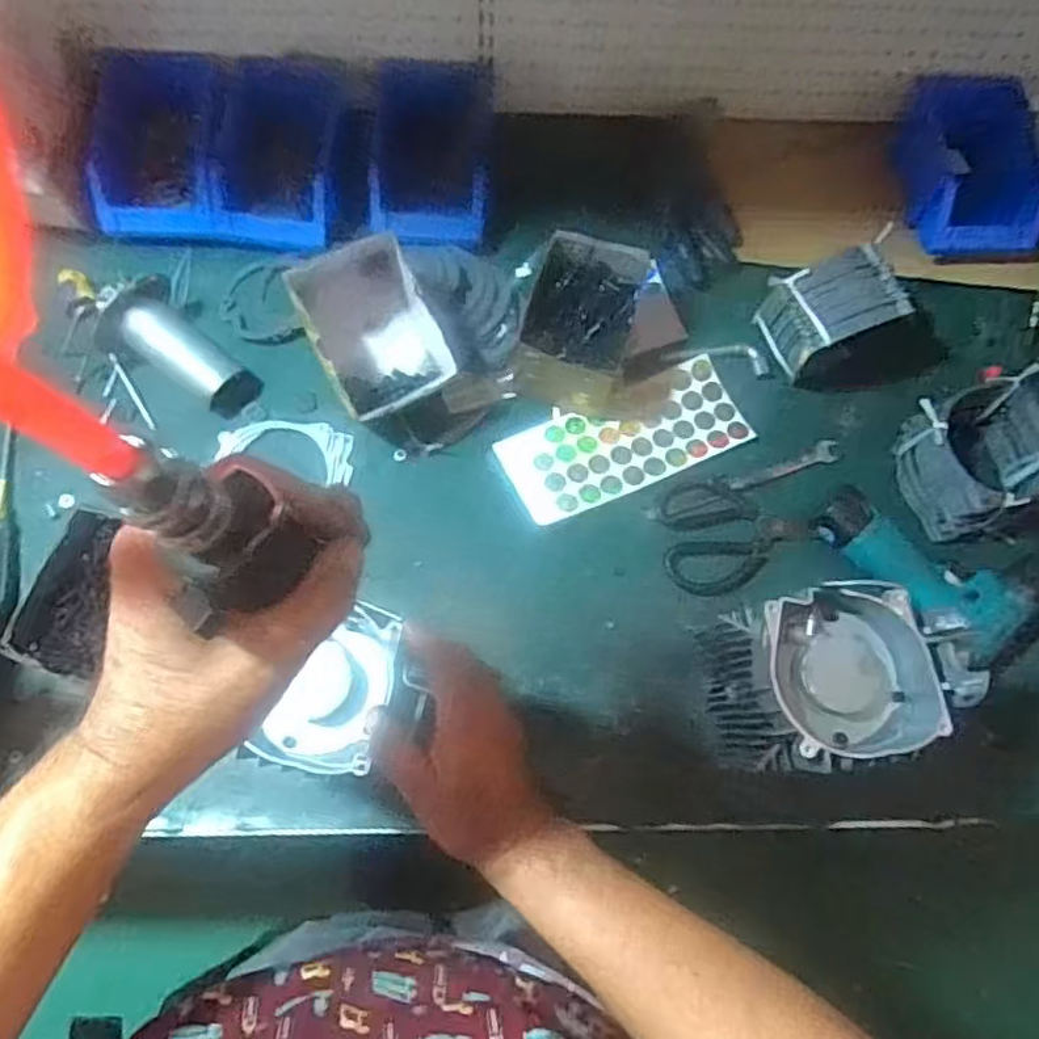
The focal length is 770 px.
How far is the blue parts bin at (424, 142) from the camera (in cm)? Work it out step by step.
Endpoints: (435, 62), (425, 244)
Real size ≈ 18.6 cm
Apparent size = sqrt((435 - 425)^2 + (244 - 62)^2) = 182 px
Distance = focal length * real size / apparent size = 770 * 18.6 / 182 = 78.7 cm
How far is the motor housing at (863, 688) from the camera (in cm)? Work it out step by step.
Endpoints: (717, 734), (990, 673)
Real size ≈ 22.2 cm
Apparent size = sqrt((990 - 717)^2 + (734 - 673)^2) = 280 px
Distance = focal length * real size / apparent size = 770 * 22.2 / 280 = 61.0 cm
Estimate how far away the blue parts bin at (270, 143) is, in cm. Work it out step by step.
Endpoints: (288, 58), (266, 248)
Real size ≈ 19.5 cm
Apparent size = sqrt((288 - 266)^2 + (248 - 58)^2) = 191 px
Distance = focal length * real size / apparent size = 770 * 19.5 / 191 = 78.6 cm
